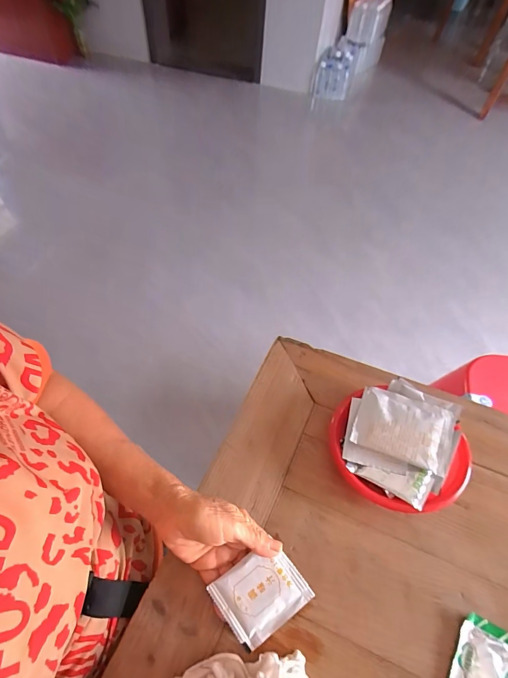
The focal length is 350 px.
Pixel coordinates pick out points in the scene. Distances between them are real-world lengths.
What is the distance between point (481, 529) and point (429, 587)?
85 mm

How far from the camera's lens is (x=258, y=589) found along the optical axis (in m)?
0.29

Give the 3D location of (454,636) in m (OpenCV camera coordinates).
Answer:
(0.180, 0.270, 0.297)

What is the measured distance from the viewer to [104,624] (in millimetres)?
268

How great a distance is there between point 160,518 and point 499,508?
35.3 cm

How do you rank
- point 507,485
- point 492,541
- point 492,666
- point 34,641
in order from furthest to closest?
point 507,485 > point 492,541 > point 492,666 > point 34,641

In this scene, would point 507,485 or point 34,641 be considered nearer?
point 34,641

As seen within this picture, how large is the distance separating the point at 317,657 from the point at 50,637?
0.745ft

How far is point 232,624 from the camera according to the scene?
0.28 metres

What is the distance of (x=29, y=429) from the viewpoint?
0.26 meters

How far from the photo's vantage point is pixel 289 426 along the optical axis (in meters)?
0.42

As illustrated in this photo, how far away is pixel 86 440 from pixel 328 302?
5.743ft

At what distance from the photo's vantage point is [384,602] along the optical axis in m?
0.31

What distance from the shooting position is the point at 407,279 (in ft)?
6.27

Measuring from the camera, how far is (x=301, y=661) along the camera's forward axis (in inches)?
10.62

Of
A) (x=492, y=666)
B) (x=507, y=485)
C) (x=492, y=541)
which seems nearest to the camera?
(x=492, y=666)

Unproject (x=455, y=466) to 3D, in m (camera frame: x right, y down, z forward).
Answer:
(0.209, 0.139, 0.374)

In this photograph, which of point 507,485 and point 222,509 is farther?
point 507,485

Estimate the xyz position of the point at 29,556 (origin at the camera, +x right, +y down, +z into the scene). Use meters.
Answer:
(-0.154, 0.150, 0.205)

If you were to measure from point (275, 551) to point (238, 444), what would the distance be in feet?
0.42

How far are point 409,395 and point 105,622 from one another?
0.39m

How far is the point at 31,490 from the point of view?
0.21 meters

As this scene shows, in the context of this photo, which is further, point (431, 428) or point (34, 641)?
point (431, 428)
